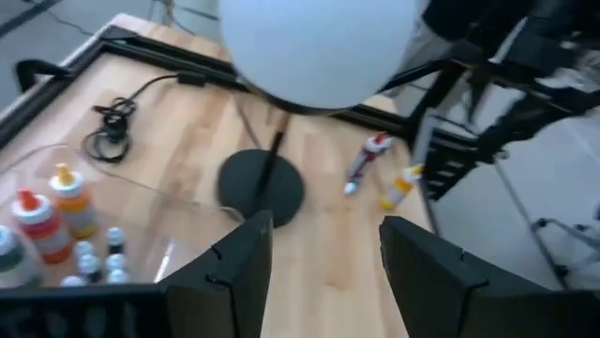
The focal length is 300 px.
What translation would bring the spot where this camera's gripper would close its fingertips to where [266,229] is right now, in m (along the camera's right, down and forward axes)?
(-0.021, -0.002, -0.021)

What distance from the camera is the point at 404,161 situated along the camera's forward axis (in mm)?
725

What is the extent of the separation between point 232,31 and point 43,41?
7.073 feet

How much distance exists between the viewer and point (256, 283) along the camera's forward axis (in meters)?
0.078

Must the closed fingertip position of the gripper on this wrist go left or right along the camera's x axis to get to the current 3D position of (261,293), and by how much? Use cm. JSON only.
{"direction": "left", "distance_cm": 2.2}

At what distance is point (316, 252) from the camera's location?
1.599ft

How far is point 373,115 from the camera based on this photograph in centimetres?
79.2

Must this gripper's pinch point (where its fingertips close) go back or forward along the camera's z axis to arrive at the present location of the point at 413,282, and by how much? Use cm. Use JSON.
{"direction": "back", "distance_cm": 2.8}

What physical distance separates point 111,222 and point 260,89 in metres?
0.292

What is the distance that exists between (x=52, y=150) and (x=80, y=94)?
137 millimetres

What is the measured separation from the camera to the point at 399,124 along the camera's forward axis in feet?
2.624

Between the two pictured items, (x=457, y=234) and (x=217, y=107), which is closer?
(x=217, y=107)

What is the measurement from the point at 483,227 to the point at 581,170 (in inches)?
77.94

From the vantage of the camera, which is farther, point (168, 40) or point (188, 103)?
point (168, 40)

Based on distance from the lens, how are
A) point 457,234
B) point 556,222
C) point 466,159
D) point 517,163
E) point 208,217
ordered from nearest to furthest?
point 208,217 < point 466,159 < point 457,234 < point 556,222 < point 517,163

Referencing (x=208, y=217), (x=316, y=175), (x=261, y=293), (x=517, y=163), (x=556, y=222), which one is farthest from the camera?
(x=517, y=163)

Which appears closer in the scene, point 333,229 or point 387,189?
point 333,229

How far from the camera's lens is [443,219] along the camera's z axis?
1.944 m

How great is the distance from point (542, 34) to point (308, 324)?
482 mm

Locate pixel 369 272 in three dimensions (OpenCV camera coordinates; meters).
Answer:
(0.110, 0.164, 0.494)

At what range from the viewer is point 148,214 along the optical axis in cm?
43.8

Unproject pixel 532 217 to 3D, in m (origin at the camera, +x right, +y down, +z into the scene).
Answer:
(1.739, 0.342, 2.267)

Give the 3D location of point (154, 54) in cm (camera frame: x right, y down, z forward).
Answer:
(-32.2, -25.4, 65.5)

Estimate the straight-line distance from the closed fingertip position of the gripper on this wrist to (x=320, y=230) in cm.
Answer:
41.7

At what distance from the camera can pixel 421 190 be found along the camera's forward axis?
26.64 inches

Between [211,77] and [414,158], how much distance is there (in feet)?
1.658

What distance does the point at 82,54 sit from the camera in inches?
23.06
